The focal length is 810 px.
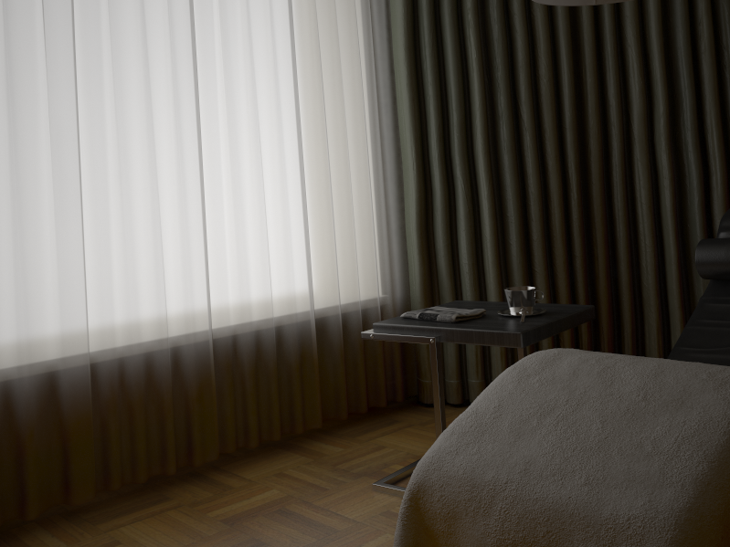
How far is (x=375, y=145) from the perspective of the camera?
342cm

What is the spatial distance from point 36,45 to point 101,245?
66 centimetres

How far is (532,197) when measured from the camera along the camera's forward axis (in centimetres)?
339

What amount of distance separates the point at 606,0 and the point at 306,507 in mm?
1718

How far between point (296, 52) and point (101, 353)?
4.47ft

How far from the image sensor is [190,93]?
2.77m

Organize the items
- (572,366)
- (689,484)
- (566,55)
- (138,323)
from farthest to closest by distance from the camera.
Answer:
(566,55) > (138,323) > (572,366) > (689,484)

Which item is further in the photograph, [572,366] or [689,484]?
[572,366]

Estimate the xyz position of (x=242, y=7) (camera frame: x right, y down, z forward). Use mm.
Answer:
(-458, -993, 2921)

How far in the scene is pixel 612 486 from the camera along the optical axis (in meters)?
1.49

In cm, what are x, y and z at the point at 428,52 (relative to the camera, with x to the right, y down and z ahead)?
(27, -93, 334)

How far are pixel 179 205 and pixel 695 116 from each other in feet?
7.02

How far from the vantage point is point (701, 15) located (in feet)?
10.9

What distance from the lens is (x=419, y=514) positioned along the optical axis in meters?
1.72

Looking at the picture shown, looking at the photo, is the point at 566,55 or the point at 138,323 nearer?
the point at 138,323

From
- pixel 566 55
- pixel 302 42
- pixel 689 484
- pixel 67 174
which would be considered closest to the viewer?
pixel 689 484

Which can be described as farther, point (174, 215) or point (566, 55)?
point (566, 55)

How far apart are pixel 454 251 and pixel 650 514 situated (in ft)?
7.05

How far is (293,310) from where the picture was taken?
3087 mm

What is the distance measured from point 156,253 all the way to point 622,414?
1621 mm

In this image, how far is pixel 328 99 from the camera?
3234 millimetres

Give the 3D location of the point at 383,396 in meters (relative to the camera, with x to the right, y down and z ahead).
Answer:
(0.07, 0.50, 3.43)

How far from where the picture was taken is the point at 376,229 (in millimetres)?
3450
